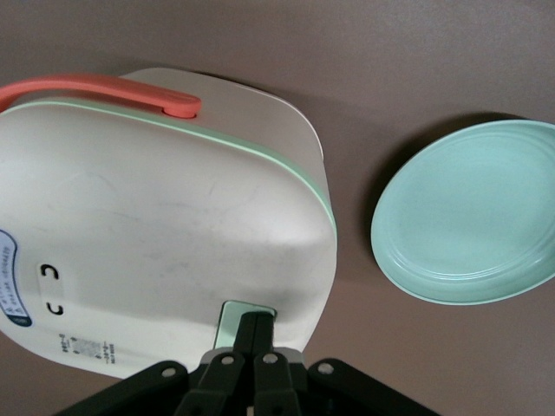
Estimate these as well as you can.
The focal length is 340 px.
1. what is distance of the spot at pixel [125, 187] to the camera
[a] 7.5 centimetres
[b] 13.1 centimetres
[b] 13.1 centimetres
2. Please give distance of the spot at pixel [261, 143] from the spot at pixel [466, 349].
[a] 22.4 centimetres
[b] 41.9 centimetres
[b] 41.9 centimetres
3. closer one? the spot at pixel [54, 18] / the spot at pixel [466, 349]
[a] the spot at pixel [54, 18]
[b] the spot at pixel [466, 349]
[a] the spot at pixel [54, 18]
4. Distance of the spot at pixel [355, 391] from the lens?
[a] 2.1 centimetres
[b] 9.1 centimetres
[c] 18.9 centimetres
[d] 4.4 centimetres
[b] 9.1 centimetres
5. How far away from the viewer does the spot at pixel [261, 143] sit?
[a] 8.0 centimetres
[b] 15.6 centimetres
[b] 15.6 centimetres
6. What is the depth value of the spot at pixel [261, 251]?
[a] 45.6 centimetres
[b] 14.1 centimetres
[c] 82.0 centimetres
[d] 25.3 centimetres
[b] 14.1 centimetres
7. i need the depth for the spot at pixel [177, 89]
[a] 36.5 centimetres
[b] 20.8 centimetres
[b] 20.8 centimetres
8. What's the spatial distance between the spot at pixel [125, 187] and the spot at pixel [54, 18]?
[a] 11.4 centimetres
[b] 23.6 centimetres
[b] 23.6 centimetres
